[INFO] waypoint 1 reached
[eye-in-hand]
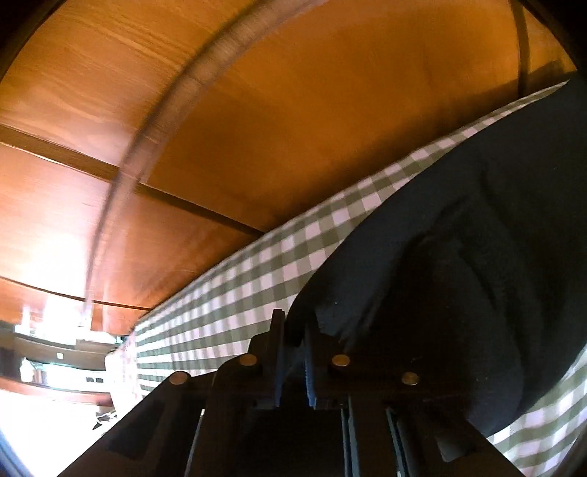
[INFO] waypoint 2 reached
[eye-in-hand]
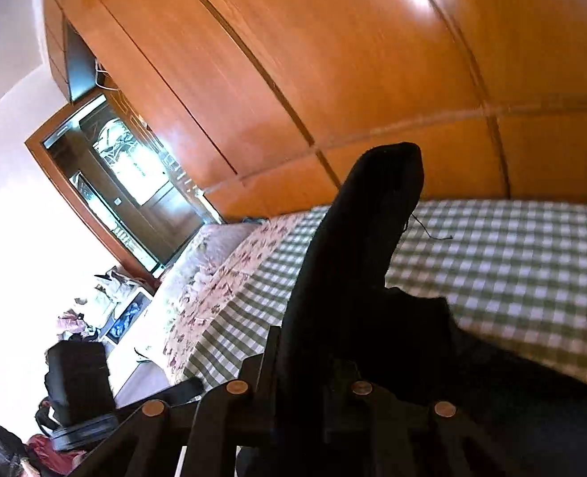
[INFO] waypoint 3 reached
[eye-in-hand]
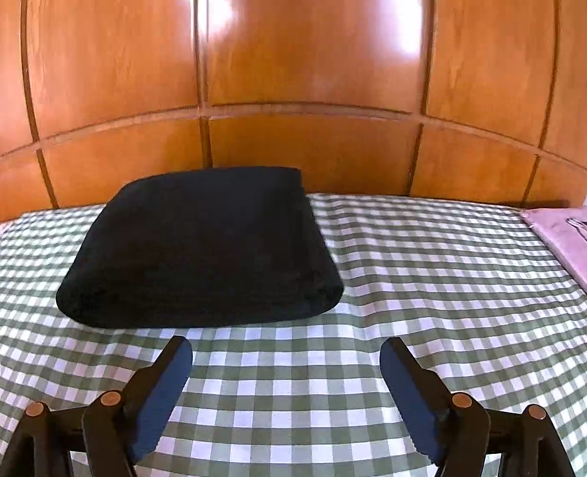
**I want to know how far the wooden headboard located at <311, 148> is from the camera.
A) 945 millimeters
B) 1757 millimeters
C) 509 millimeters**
C

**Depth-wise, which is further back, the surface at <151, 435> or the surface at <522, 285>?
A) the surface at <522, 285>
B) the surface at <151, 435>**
A

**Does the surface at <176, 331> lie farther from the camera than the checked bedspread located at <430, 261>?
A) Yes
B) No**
B

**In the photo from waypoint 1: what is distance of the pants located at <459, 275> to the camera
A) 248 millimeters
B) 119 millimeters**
B

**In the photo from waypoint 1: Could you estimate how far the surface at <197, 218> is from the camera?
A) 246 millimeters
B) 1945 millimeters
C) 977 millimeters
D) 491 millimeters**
A

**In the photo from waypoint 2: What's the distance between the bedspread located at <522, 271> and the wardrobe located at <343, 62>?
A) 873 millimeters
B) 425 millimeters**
B

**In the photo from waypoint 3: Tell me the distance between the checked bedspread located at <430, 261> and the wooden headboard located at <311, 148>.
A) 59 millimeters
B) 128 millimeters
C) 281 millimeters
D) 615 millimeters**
C

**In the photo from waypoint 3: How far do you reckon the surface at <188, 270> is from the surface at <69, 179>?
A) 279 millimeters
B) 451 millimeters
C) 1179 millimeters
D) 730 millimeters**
B

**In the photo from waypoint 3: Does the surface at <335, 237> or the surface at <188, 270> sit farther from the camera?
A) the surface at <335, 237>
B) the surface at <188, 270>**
A

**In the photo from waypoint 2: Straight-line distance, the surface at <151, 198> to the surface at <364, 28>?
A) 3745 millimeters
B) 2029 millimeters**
A

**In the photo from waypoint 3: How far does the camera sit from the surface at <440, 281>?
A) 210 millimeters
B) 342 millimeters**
B

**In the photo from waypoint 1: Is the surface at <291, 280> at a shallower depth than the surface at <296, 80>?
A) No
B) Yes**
A

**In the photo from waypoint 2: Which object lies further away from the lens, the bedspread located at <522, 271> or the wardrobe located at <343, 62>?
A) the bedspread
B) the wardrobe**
B

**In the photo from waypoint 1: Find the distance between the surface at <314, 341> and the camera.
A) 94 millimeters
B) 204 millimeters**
A

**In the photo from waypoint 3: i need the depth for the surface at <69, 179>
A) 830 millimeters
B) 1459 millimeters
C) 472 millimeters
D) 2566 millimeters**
C

